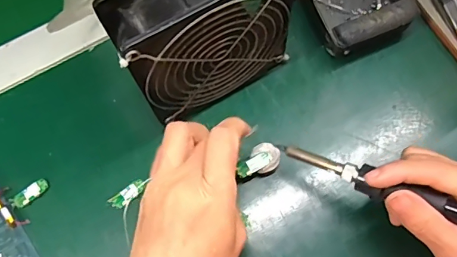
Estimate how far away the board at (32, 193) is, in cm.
33.9
